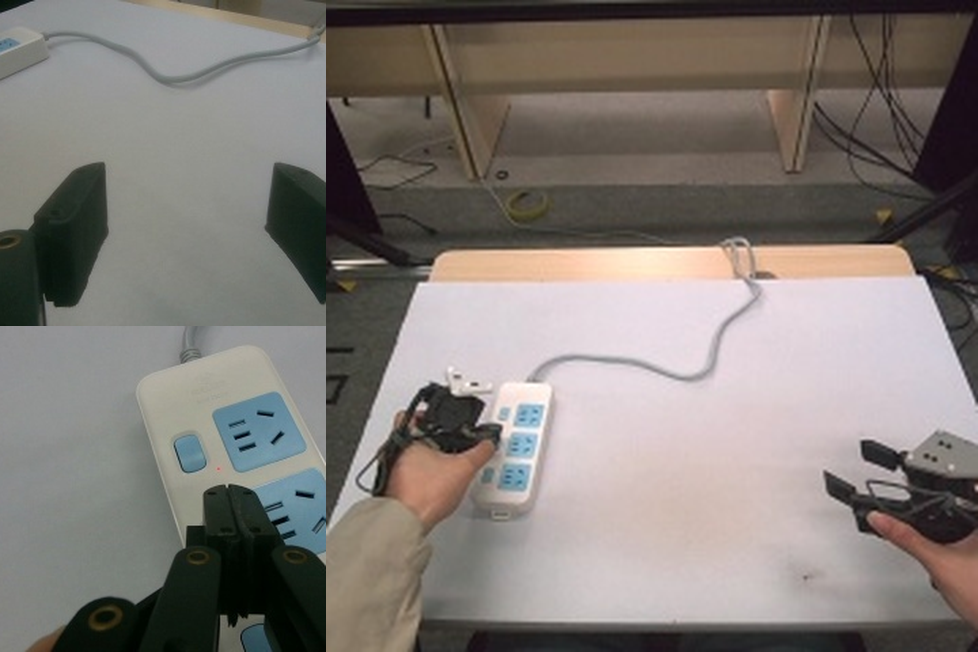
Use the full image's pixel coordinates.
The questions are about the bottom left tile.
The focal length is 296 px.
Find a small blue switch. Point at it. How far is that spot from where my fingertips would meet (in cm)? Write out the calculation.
Where the fingertips would meet: at (228, 508), depth ≈ 11.4 cm
Small blue switch: at (188, 451), depth ≈ 13.4 cm
Forward = object depth − fingertip depth = 13.4 − 11.4 = 2.0 cm
Right of the fingertips ≈ -1.7 cm
Down from the fingertips ≈ -2.5 cm
Total distance = √(forward² + right² + down²) = √(2.0² + (-1.7)² + (-2.5)²) = 3.6 cm
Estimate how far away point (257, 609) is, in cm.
7.5
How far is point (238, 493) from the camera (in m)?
0.096
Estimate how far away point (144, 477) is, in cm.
16.3
